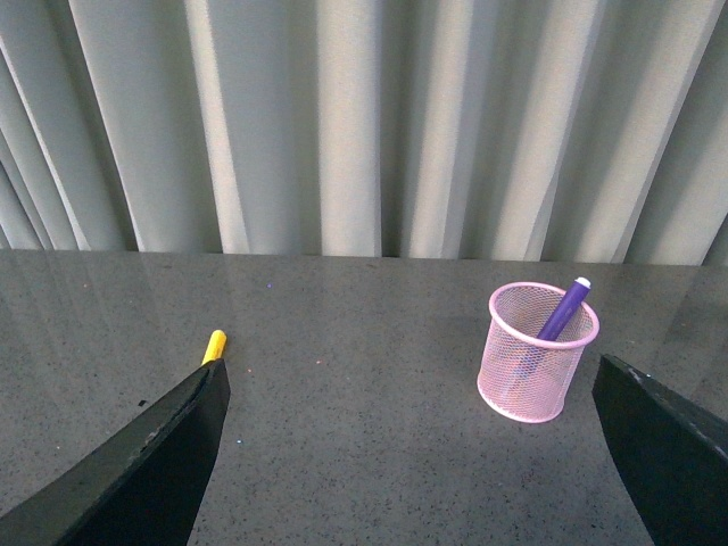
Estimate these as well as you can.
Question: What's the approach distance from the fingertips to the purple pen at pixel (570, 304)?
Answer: 25.0 cm

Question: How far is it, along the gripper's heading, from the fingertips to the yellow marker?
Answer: 29.4 cm

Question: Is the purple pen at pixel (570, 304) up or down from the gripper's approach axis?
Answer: down

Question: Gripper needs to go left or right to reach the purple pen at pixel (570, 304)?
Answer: right

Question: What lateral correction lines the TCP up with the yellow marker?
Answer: 16.0 cm left

